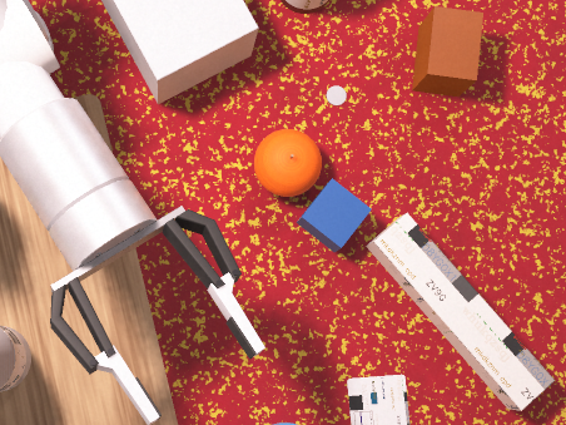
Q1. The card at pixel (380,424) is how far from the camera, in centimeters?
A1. The distance from the camera to the card at pixel (380,424) comes out to 109.2 centimeters.

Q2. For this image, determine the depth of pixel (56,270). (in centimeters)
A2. In camera coordinates, pixel (56,270) has a depth of 108.0 centimeters.

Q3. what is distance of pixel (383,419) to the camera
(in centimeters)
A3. Seen from the camera, pixel (383,419) lies at a depth of 109.3 centimeters.

